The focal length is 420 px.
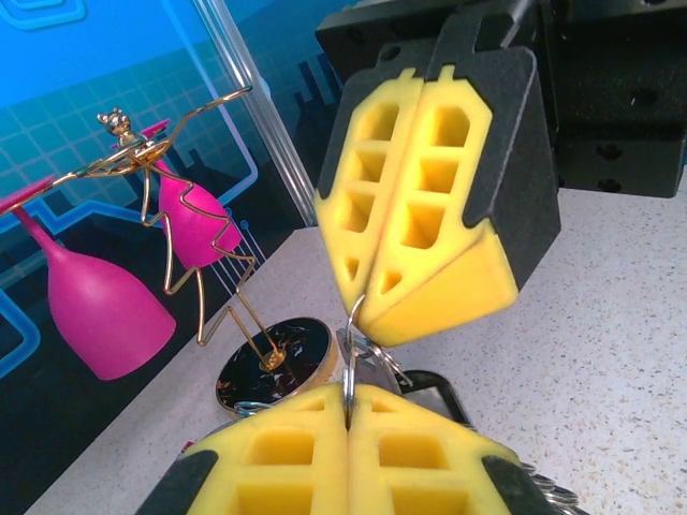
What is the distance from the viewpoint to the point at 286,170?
0.88 metres

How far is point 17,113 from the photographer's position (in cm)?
52.1

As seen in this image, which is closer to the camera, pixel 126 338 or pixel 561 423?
pixel 561 423

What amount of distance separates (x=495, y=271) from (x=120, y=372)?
372 millimetres

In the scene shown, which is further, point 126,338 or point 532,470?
point 126,338

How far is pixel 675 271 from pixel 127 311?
50.4 centimetres

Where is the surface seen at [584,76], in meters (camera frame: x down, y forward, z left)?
(-0.046, 0.106, -0.062)

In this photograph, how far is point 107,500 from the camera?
447 millimetres

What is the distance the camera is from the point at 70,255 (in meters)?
0.35

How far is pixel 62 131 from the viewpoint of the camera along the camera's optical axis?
561mm

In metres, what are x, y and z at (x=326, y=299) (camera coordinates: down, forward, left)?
(0.063, 0.613, 0.024)

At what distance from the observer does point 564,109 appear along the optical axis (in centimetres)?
11.5

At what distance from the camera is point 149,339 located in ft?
1.23

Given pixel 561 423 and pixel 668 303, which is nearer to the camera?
pixel 561 423

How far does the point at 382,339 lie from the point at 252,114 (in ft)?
2.68

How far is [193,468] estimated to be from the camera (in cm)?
6.1

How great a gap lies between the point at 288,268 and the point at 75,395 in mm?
369

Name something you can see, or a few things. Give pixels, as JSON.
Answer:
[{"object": "keyring", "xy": [351, 349]}, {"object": "gold wire rack", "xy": [177, 187]}]
